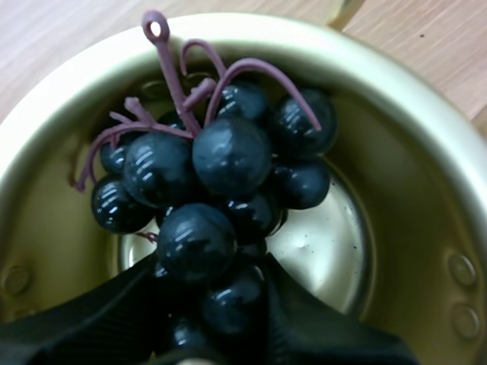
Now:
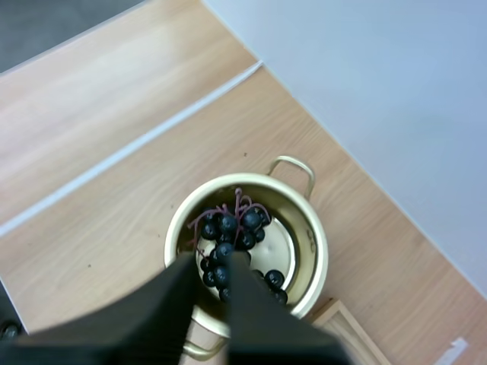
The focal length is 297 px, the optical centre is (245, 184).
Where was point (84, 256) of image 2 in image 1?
out of view
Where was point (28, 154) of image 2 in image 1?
out of view
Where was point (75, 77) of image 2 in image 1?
out of view
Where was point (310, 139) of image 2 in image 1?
out of view
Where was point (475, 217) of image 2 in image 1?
out of view
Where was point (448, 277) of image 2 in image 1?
out of view
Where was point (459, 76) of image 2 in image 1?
out of view
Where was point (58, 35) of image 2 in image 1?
out of view
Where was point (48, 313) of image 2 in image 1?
out of view
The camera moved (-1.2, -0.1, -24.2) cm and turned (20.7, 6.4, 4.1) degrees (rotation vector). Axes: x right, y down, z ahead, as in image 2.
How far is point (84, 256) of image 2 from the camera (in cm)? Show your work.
Match in image 1: out of view, so can't triangulate
Estimated depth: about 36.2 cm
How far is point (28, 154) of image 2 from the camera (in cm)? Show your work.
Match in image 1: out of view, so can't triangulate
Estimated depth: about 40.5 cm
